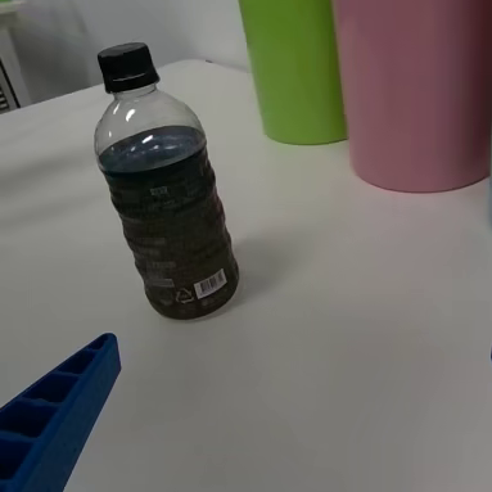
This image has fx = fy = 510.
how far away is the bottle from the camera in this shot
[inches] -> 11.6 inches
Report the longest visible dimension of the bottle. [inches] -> 7.2 inches
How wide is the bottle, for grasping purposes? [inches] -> 2.5 inches
